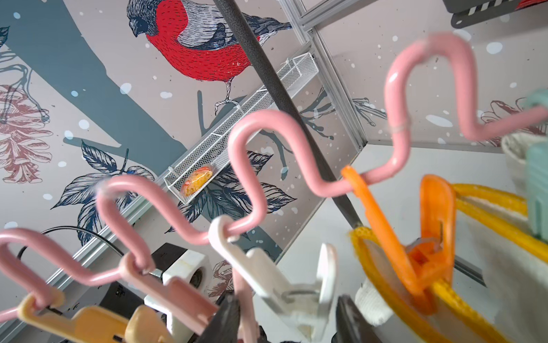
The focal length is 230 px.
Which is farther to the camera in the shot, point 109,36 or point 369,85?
point 369,85

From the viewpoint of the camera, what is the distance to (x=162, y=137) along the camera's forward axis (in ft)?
1.836

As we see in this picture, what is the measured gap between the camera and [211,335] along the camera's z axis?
0.074 metres

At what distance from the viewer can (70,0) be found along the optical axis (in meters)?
0.456

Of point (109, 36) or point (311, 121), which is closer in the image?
point (109, 36)

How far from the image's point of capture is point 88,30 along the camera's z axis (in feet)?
1.551

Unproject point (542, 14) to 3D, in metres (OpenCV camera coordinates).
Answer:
(0.440, -0.239, 0.361)

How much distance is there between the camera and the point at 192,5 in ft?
1.814

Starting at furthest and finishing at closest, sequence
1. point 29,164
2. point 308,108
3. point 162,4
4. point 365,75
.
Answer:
point 308,108, point 365,75, point 162,4, point 29,164

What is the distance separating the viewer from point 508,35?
0.406m

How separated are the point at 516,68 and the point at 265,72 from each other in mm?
520

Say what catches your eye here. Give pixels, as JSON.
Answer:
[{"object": "white peg", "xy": [297, 290]}]

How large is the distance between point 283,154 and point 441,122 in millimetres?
437

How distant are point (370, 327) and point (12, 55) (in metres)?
0.646

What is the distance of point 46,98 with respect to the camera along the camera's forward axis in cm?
45.8

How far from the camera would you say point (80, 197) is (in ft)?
1.647

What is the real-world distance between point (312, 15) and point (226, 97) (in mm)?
307

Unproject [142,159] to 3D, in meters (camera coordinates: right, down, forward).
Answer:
(-0.297, -0.025, 0.546)
